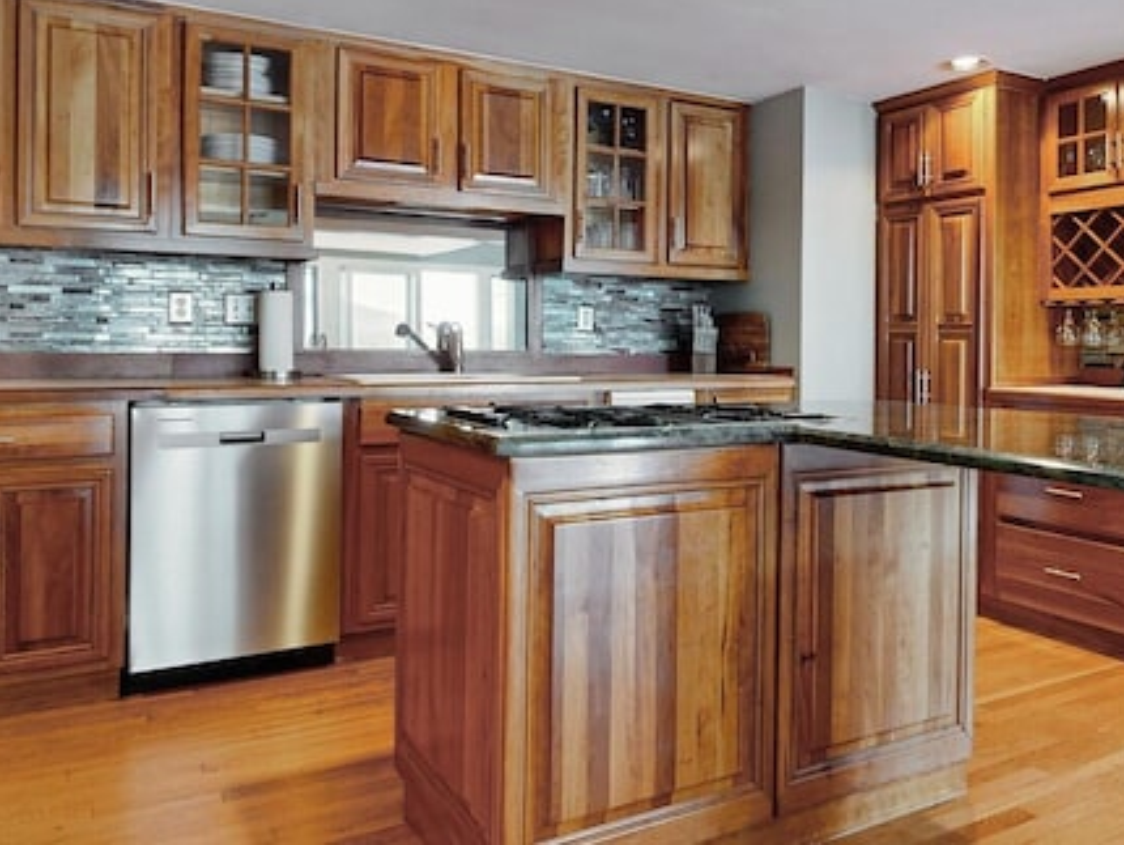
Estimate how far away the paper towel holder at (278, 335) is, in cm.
353.9
